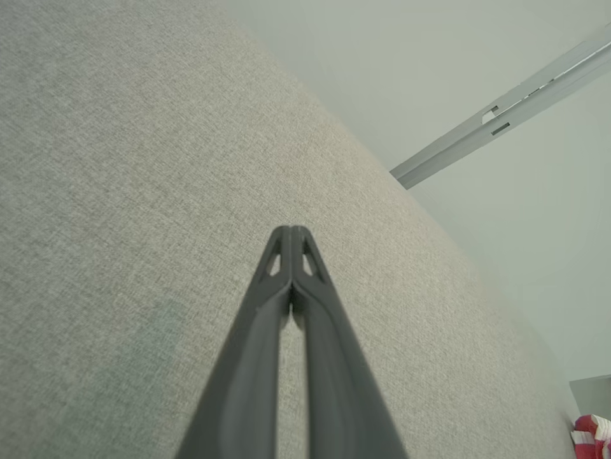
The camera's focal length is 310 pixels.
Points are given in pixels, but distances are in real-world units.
[INFO] straight-line distance the point at (309, 78) to the point at (91, 168): 0.590 meters.
[INFO] the point at (199, 104) to the point at (72, 182) dist: 0.108 meters.
[INFO] the point at (578, 363) → the point at (46, 232) length: 1.451 meters.
[INFO] the point at (578, 363) depth: 1.068 meters.
